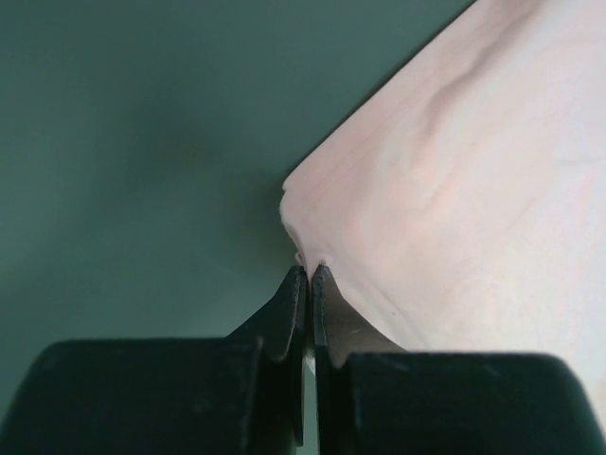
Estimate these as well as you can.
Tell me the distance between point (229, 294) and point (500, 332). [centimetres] 24.2
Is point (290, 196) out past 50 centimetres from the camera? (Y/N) N
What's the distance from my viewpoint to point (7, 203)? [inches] 6.5
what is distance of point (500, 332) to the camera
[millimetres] 321
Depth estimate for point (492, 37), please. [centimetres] 24.4
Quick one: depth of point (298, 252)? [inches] 9.1
